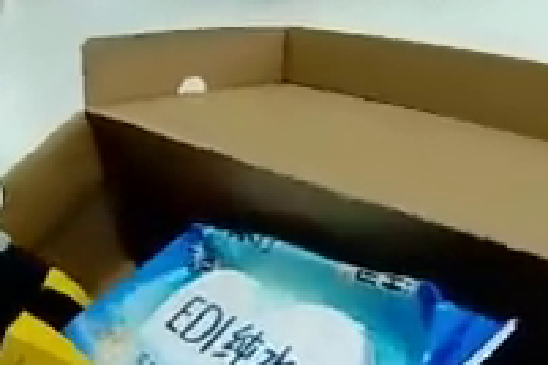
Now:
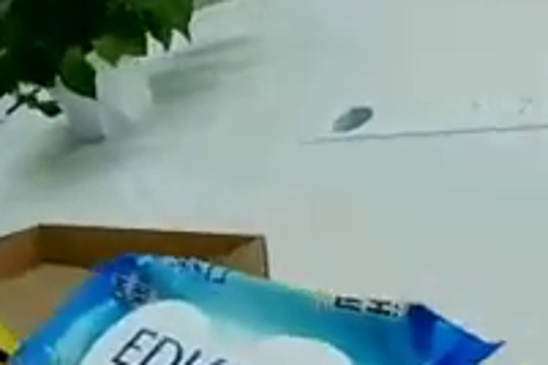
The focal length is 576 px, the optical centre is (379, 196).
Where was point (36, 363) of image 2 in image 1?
moved
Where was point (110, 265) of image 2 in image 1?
moved
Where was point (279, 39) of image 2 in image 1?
out of view
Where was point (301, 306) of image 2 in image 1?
moved
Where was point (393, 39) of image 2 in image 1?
out of view
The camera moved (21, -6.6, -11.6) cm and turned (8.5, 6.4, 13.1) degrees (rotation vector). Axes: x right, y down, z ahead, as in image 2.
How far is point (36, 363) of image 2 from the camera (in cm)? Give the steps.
Same point in image 1: it moved, so can't triangulate
Depth by eye ~ 17.8 cm
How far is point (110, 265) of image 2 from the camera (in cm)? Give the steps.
Same point in image 1: it moved, so can't triangulate
Depth by eye ~ 21.4 cm
